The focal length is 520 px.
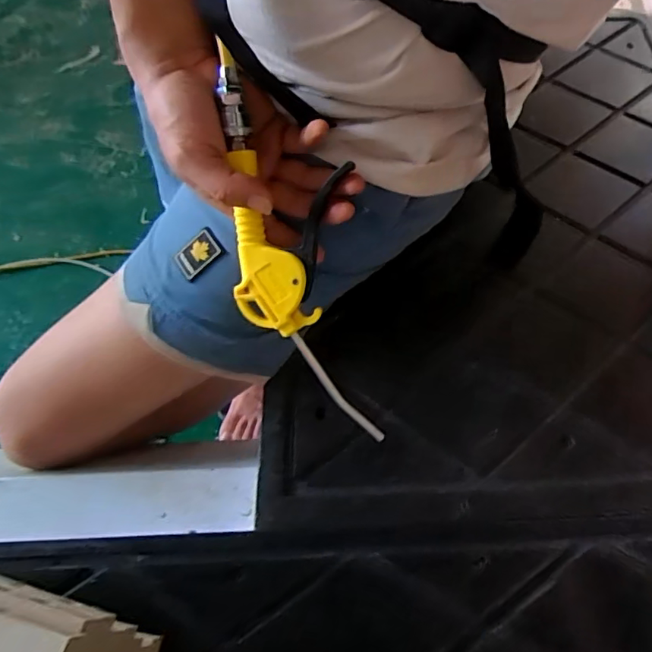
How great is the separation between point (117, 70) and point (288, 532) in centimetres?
201.8

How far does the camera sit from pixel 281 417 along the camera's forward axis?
0.457 meters

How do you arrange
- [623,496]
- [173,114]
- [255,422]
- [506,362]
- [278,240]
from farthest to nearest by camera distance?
[255,422]
[506,362]
[623,496]
[278,240]
[173,114]

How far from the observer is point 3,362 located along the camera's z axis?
156.4 cm

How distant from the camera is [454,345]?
1.567 ft

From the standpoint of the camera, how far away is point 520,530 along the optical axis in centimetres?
41.2

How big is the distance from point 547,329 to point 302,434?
24.0 cm

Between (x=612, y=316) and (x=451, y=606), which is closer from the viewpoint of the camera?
(x=451, y=606)

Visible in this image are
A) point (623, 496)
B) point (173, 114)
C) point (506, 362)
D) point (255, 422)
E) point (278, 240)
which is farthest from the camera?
point (255, 422)

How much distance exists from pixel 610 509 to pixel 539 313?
0.169 meters

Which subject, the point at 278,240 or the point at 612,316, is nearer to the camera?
the point at 278,240

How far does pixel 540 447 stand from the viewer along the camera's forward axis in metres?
0.434

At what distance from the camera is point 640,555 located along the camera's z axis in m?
0.396

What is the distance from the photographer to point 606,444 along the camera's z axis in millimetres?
431

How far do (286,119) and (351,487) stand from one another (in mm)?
287

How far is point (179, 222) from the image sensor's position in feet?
1.433

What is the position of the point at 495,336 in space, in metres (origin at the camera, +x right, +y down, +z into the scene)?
(0.157, 0.007, 0.476)

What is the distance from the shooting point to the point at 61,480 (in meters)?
0.490

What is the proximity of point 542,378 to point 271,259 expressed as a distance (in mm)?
266

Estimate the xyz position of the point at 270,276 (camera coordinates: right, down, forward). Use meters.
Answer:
(-0.037, -0.037, 0.365)

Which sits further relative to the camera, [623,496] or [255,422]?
[255,422]

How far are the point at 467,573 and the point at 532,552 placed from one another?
0.051 metres

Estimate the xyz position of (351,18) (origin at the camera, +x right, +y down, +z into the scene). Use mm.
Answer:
(14, -182, 284)
